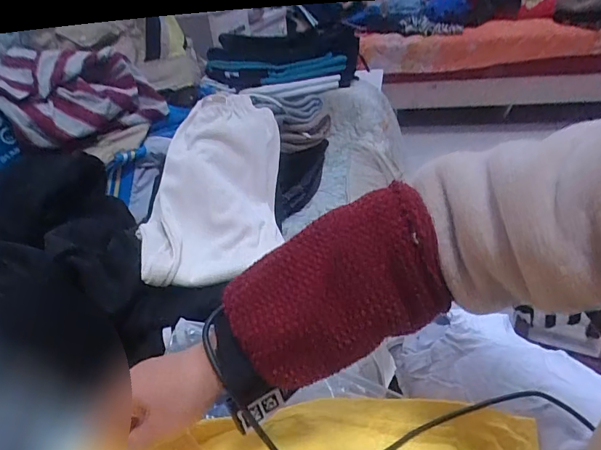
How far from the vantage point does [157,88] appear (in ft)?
3.074

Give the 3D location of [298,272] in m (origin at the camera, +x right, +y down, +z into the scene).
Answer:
(-0.002, 0.034, 0.315)

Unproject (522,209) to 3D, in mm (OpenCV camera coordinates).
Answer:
(125, -9, 248)

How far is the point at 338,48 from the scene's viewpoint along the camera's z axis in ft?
3.708

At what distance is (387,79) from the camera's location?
1.820 m

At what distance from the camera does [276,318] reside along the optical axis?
30.6cm

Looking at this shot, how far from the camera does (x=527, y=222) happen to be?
244 millimetres

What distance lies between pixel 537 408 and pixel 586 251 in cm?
27.6

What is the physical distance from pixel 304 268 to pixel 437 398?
9.64 inches

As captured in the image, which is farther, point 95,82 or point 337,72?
point 337,72

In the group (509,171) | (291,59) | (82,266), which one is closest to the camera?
(509,171)

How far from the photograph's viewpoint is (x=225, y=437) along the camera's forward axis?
15.72 inches

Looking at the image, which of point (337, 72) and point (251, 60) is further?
point (337, 72)

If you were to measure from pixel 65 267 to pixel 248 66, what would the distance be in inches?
30.00

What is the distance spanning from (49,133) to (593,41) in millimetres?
2178

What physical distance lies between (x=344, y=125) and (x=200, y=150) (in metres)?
0.632

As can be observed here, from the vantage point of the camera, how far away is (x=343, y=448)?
393 millimetres

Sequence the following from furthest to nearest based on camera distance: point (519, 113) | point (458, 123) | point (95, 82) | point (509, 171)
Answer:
point (458, 123) > point (519, 113) > point (95, 82) > point (509, 171)

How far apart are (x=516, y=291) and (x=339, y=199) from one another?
0.735m

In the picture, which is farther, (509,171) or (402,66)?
(402,66)

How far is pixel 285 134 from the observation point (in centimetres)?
89.8

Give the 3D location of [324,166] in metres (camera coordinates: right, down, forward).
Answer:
(0.063, -0.154, 1.147)

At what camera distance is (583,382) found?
45.5 centimetres
